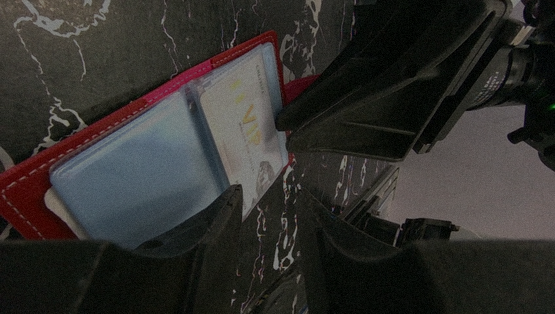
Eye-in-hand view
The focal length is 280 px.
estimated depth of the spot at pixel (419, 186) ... 70.9 centimetres
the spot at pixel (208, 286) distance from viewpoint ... 7.5 centimetres
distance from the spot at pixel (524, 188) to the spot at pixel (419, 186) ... 20.0 centimetres
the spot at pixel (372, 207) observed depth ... 55.5 centimetres
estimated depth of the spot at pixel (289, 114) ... 18.9 centimetres
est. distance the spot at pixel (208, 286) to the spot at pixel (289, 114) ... 13.4 centimetres
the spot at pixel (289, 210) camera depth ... 26.3 centimetres
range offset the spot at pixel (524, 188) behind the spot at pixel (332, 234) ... 49.8 centimetres
